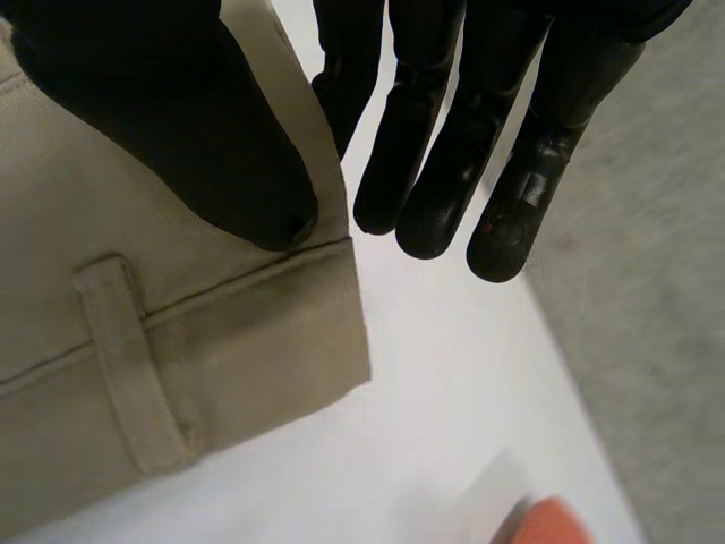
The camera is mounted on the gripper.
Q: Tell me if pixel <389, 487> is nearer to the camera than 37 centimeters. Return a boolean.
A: true
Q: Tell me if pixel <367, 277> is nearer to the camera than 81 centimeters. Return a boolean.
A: true
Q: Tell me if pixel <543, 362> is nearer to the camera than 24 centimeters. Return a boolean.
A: false
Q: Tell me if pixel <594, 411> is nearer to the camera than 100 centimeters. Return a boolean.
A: true
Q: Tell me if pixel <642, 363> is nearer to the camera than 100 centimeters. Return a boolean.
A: true
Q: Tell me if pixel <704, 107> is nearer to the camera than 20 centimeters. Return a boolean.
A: false
